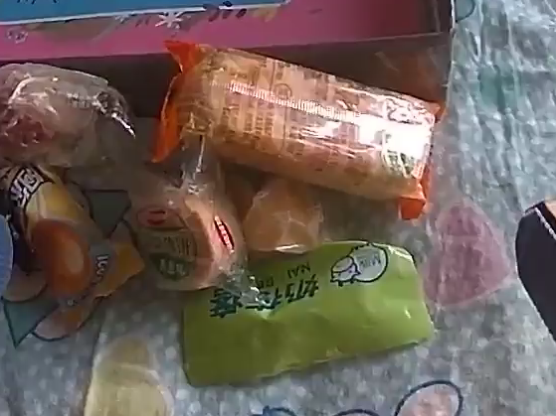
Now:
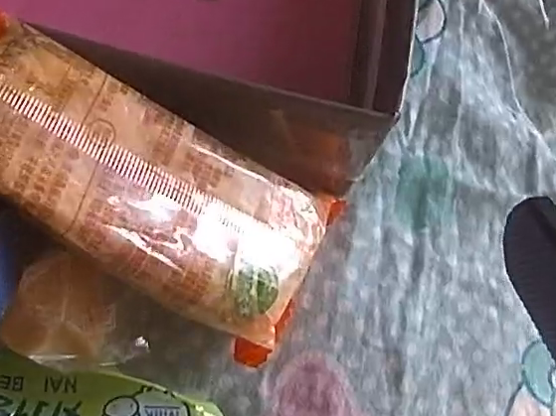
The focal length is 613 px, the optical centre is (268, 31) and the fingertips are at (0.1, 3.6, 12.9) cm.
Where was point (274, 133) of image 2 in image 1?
[383, 68]
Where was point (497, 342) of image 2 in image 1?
out of view
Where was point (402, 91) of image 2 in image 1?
[463, 25]
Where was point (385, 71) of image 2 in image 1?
[443, 12]
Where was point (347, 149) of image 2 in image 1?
[431, 63]
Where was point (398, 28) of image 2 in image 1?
out of view
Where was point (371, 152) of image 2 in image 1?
[450, 63]
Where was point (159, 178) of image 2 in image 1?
[325, 108]
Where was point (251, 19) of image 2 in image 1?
[348, 13]
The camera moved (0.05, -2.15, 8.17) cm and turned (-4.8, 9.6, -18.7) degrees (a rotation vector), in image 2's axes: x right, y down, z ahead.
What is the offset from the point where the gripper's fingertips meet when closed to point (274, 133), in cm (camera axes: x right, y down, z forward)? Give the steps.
Match in image 1: (383, 68)
Lens distortion: small
Without the rotation = (383, 68) rotated by (4.8, -9.6, 18.7) degrees = (271, 35)
Shift in y = 35 - 133 = -98 px
Pixels from centre = 35 - 31 = 4 px
Depth = (focal length × move down - pixels from centre × move ahead) / shift = (613 × (-2.15) - 4 × 8.17) / (-98) = (-1317.95 - 32.68) / (-98) = -1350.63 / (-98) = 13.8 cm
Right of the camera = (x - centre x) × depth / focal length = (274 - 268) × 13.8 / 613 = 0.1 cm
Down from the camera = (y - centre y) × depth / focal length = (133 - 31) × 13.8 / 613 = 2.3 cm
Offset = (right, down, depth) - fingertips = (0.1, 2.3, 13.8) - (0.1, 3.6, 12.9) = (0.0, -1.3, 0.9) cm
Would closing now pinch that exact spot? maybe
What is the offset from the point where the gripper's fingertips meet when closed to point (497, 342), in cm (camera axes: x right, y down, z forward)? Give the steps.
Match in image 1: out of view, so can't triangulate
Depth by eye ≈ 13.8 cm
Right of the camera ≈ 6.0 cm
Down from the camera ≈ 8.2 cm
Offset = (right, down, depth) - fingertips = (6.0, 8.2, 13.8) - (0.1, 3.6, 12.9) = (5.9, 4.6, 0.9) cm
Would closing now pinch that exact spot? no
